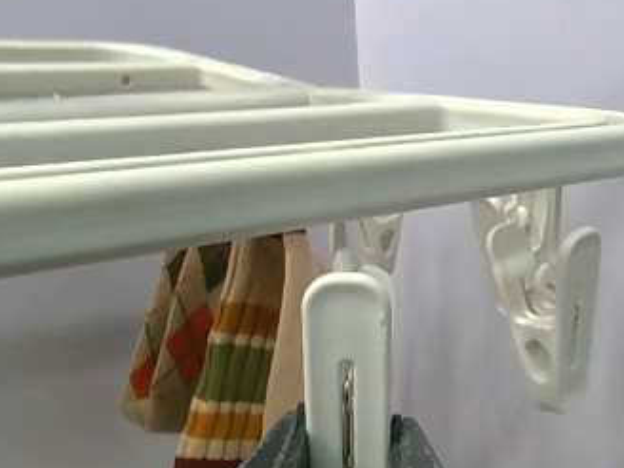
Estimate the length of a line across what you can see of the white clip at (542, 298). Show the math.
True size ≈ 2.5 cm
Endpoints: (502, 311), (595, 283)
Size in pixels = √((595 − 502)² + (311 − 283)²) = 97 px
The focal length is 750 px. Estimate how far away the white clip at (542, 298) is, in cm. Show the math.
Depth = focal length × true size ÷ size in pixels = 750 × 2.5 ÷ 97 = 19.3 cm
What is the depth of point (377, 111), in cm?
23.9
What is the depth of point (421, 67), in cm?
55.7
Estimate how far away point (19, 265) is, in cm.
10.9
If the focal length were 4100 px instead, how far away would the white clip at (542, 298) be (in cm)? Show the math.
Depth = focal length × true size ÷ size in pixels = 4100 × 2.5 ÷ 97 = 105.7 cm
